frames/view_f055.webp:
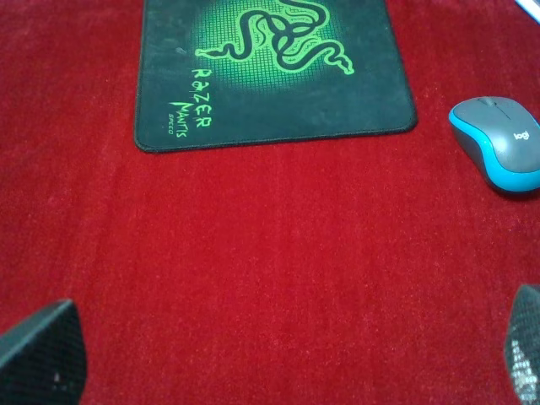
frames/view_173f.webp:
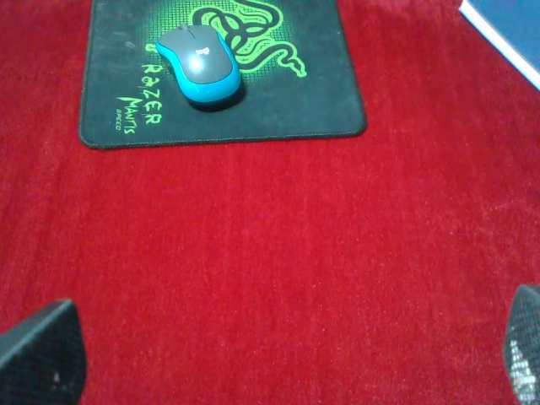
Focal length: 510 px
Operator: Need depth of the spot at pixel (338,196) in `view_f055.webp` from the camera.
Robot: Measured from the camera, the spot at pixel (338,196) in `view_f055.webp` is 40.5 centimetres away.
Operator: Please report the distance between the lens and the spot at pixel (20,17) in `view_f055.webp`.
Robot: The camera's distance to the spot at pixel (20,17) in `view_f055.webp` comes out to 53.5 centimetres.
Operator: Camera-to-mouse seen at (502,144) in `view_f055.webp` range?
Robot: The range from the camera to the mouse seen at (502,144) in `view_f055.webp` is 38.2 centimetres.
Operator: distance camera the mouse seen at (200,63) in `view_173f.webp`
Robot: Measured from the camera, the mouse seen at (200,63) in `view_173f.webp` is 43.0 centimetres away.
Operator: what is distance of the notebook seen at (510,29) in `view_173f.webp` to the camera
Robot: The notebook seen at (510,29) in `view_173f.webp` lies at roughly 49.3 centimetres from the camera.
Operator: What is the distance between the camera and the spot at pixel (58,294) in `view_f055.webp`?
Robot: The spot at pixel (58,294) in `view_f055.webp` has a depth from the camera of 37.2 centimetres.
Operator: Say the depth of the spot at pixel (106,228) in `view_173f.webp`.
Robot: The picture puts the spot at pixel (106,228) in `view_173f.webp` at a depth of 38.5 centimetres.
